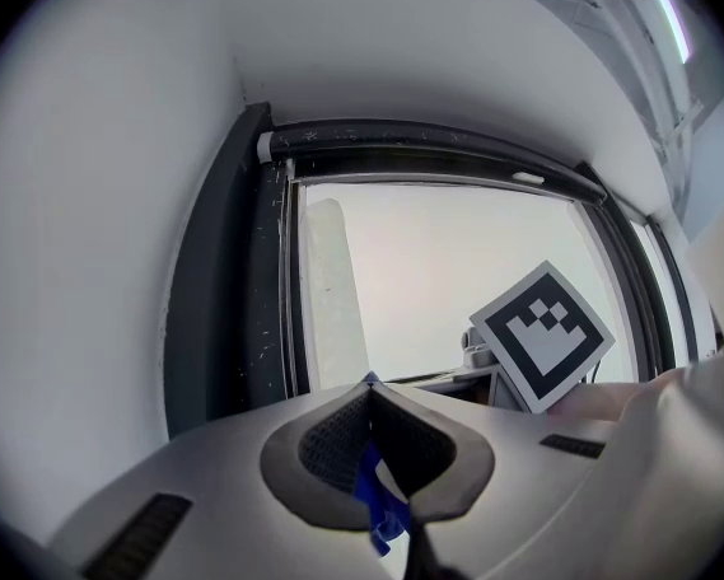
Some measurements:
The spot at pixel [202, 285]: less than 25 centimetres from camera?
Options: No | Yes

Yes

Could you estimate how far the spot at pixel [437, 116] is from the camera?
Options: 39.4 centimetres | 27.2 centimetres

27.2 centimetres

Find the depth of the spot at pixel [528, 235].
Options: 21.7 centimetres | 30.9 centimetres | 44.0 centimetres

30.9 centimetres

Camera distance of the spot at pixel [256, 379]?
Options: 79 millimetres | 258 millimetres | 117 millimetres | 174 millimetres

117 millimetres

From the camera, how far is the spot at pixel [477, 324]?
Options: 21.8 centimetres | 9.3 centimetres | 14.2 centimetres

9.3 centimetres

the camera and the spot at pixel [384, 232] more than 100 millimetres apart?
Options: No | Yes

Yes

